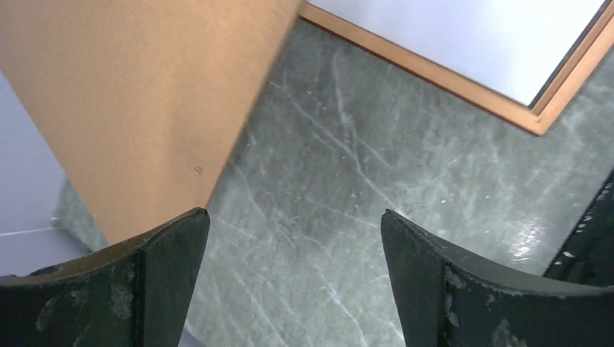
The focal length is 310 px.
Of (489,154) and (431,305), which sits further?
(489,154)

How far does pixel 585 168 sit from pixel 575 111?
0.057 m

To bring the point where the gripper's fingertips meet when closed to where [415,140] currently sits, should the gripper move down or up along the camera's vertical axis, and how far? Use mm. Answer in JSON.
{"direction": "up", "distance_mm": 58}

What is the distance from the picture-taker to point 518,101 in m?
0.320

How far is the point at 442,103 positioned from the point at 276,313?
34.0 centimetres

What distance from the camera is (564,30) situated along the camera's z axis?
12.13 inches

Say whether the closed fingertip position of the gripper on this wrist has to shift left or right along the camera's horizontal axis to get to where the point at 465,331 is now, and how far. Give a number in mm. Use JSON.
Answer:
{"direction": "right", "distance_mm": 42}

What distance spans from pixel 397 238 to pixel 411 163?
0.848ft

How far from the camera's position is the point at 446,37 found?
1.134ft

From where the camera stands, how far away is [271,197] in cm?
42.4

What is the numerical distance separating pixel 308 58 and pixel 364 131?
0.398 ft

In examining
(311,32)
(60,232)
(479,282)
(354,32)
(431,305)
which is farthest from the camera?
(60,232)

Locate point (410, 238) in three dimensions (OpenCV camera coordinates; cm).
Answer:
(3.5, 2.1, 10.5)

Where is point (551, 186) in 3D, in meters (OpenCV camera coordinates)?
(0.250, 0.012, 0.315)

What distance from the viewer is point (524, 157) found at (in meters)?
0.322

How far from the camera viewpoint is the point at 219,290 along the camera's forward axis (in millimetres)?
458

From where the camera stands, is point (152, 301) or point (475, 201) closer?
point (152, 301)

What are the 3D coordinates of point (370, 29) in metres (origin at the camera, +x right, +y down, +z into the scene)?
(0.077, -0.177, 0.375)

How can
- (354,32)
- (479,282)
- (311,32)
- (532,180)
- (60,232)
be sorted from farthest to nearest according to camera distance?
(60,232) → (311,32) → (354,32) → (532,180) → (479,282)

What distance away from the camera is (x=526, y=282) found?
6.4 centimetres

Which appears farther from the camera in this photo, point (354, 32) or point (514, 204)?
point (354, 32)

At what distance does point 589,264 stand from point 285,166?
0.339m

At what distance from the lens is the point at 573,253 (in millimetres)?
308

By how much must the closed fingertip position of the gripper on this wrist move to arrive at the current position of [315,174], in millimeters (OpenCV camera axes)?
(18, -19, 253)

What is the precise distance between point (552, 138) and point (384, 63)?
0.193m

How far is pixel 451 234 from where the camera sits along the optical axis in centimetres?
34.8

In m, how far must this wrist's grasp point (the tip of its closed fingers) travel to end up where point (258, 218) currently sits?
0.293
